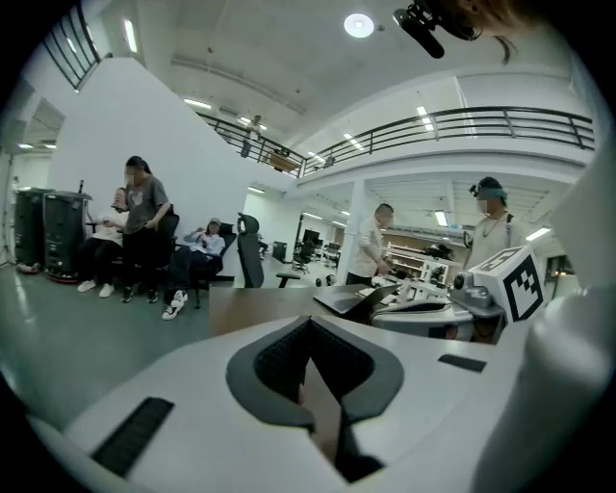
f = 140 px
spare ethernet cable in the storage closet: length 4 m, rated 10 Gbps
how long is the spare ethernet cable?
The spare ethernet cable is 4 m long.
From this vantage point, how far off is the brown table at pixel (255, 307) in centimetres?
54 cm
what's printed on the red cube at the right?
The cube is white, not red, and it has a black square marker pattern on it.
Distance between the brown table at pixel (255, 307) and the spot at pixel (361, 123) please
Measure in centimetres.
618 cm
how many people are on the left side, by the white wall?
There are three people on the left by the white wall.
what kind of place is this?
indoor lab or workshop with an upper walkway
